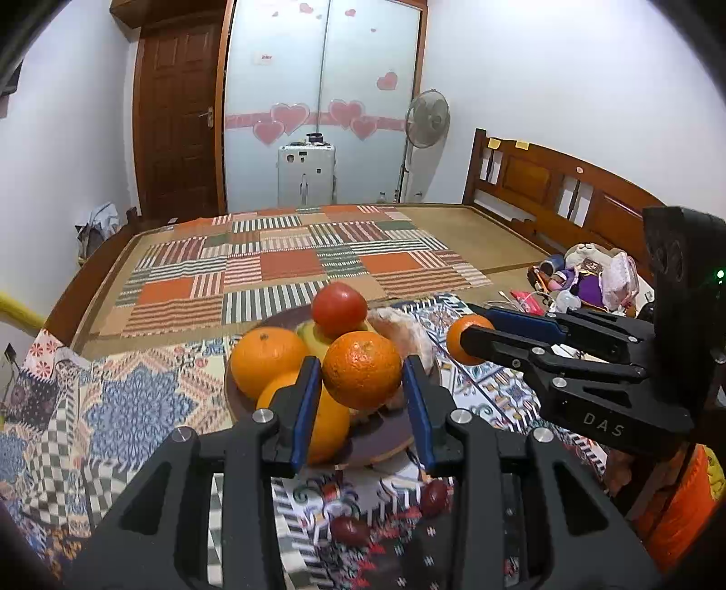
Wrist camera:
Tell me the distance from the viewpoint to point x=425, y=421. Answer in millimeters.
Estimated at 79 millimeters.
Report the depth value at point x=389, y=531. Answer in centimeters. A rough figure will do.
Estimated at 14 centimeters.
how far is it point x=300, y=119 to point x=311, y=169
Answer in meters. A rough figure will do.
0.52 meters
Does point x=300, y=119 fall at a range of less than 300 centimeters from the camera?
Yep
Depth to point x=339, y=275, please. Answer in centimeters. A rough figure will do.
79 centimeters from the camera.
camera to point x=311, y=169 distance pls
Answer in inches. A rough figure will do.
63 inches or so.
